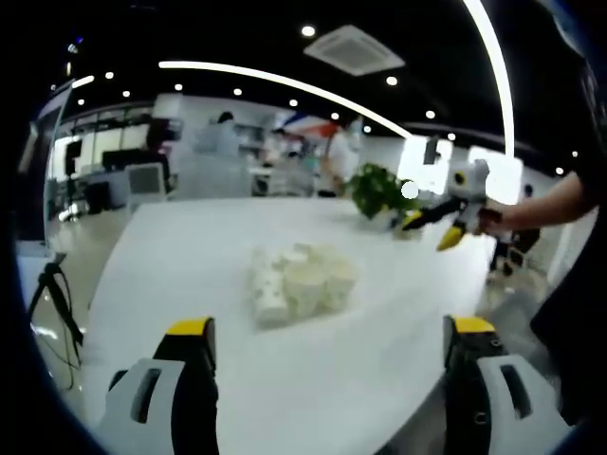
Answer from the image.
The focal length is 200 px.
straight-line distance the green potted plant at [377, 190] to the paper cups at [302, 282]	631 mm
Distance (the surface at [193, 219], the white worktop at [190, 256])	314 mm
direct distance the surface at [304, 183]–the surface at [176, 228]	2374 mm
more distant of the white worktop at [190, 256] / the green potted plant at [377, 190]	The green potted plant
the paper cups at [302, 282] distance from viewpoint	315 mm
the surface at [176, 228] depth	567 mm
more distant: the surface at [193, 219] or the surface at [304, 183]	The surface at [304, 183]
